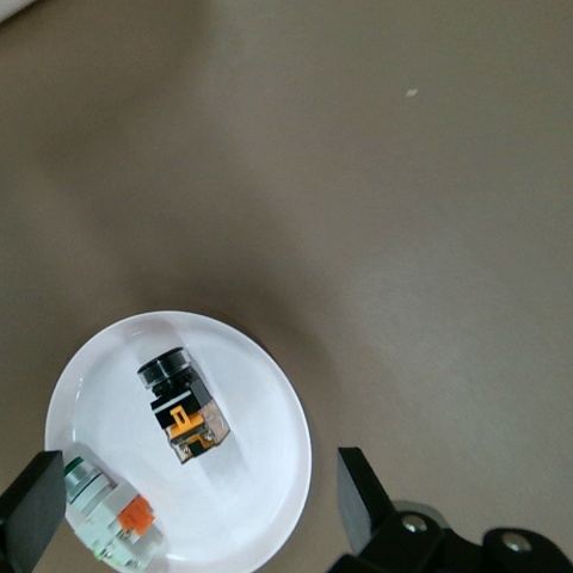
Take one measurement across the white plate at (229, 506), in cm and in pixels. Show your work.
True size ≈ 18.4 cm
Opposite edges: (101, 332), (279, 548)
Size in pixels = √((279 − 101)² + (548 − 332)²) = 280 px
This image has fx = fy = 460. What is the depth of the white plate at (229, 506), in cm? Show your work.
Depth = focal length × true size ÷ size in pixels = 460 × 18.4 ÷ 280 = 30.2 cm
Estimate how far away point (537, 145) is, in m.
0.282
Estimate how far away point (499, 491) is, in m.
0.282
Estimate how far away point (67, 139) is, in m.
0.345
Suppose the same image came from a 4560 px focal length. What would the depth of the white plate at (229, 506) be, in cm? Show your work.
Depth = focal length × true size ÷ size in pixels = 4560 × 18.4 ÷ 280 = 299.7 cm
